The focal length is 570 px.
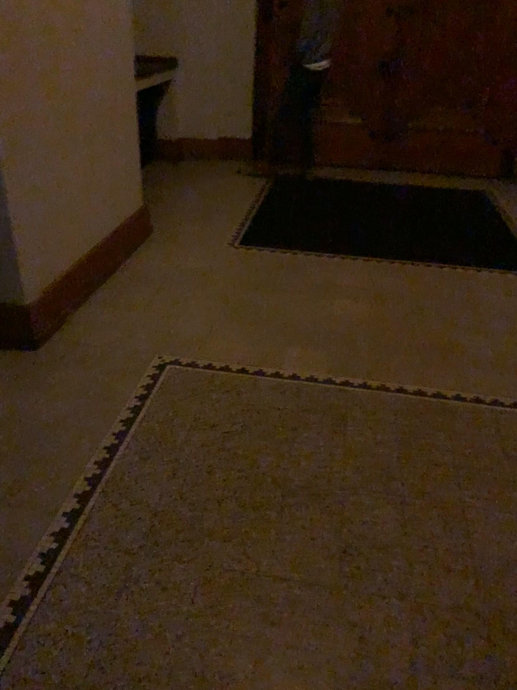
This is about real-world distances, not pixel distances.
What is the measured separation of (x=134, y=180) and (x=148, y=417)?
2.10 metres

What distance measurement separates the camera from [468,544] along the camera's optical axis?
180 centimetres

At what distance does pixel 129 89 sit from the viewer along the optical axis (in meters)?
3.56

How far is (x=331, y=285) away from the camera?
345cm

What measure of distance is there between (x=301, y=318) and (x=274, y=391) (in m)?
0.71

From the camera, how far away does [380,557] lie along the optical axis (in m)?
1.73

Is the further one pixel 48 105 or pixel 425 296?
pixel 425 296

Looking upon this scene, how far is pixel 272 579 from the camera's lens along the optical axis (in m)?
1.65

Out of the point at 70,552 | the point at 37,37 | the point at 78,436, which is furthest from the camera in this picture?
the point at 37,37

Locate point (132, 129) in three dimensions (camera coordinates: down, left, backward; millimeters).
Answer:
(-1344, 811, -3680)

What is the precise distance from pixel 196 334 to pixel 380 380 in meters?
0.93

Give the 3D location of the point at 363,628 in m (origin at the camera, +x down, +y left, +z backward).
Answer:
(0.78, -0.28, -1.53)

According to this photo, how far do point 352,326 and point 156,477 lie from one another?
1.44 m

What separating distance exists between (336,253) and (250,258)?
0.61 metres

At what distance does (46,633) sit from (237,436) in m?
0.94

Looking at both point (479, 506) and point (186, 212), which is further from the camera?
point (186, 212)

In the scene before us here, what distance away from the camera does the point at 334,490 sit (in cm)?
196

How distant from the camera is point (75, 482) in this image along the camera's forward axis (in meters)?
1.93

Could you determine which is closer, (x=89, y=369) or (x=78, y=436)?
(x=78, y=436)

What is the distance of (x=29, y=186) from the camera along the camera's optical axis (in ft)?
8.18

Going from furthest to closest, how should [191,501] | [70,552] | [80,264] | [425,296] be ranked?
[425,296] > [80,264] > [191,501] > [70,552]

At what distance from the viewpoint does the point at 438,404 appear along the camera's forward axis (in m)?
2.43

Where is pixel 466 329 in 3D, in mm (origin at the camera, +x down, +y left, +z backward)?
(-46, -1109, -3031)
